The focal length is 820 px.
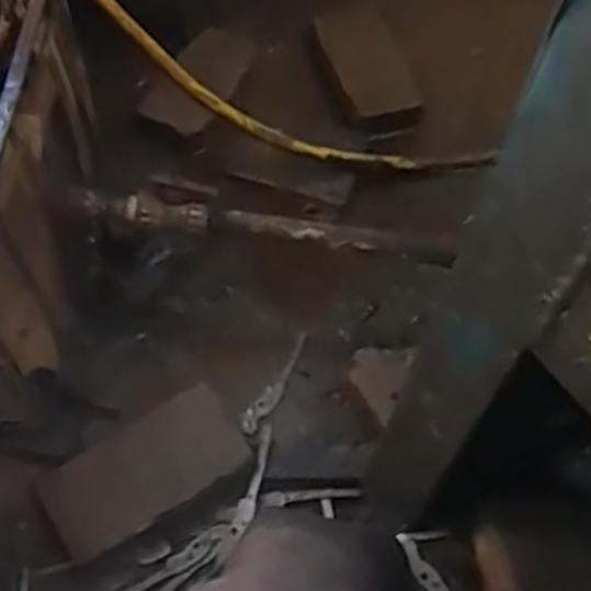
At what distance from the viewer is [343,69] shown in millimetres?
1393

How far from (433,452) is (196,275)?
551mm

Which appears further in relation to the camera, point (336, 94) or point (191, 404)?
point (336, 94)

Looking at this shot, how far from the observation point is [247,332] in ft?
3.74

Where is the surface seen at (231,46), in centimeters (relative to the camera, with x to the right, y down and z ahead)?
(-12.1, -46.6, 155.2)

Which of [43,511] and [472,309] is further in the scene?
[43,511]

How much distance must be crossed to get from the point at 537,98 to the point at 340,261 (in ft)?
2.41

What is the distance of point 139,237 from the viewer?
1.19m

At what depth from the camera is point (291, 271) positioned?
1.20m

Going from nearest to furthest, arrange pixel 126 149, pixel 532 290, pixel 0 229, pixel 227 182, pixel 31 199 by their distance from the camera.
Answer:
pixel 532 290 < pixel 0 229 < pixel 31 199 < pixel 227 182 < pixel 126 149

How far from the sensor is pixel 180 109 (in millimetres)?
1311

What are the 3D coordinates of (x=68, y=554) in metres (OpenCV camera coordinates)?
(-0.262, 0.299, 0.916)

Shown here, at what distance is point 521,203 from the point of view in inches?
20.81

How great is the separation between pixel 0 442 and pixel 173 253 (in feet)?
1.31

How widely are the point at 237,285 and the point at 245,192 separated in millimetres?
149

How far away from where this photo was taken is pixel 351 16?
138.5cm

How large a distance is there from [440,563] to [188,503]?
11.28 inches

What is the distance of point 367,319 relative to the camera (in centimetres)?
114.5

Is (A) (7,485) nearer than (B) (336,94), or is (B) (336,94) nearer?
(A) (7,485)

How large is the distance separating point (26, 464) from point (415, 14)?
0.95 metres

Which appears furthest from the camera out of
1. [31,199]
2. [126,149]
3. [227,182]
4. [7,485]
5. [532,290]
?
[126,149]

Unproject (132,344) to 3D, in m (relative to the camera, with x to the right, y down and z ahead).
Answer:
(-0.225, 0.068, 1.112)

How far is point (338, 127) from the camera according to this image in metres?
1.39
